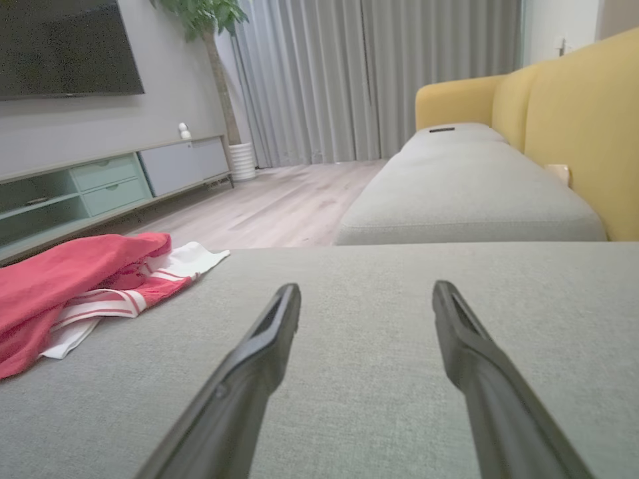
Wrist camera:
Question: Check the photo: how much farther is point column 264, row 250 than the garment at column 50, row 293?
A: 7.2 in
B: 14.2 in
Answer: A

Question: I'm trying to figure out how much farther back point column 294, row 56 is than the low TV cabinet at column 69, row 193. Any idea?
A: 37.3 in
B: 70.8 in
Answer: B

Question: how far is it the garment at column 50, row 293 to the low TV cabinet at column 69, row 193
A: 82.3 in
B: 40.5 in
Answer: A

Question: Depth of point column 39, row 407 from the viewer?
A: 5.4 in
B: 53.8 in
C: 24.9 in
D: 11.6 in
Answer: D

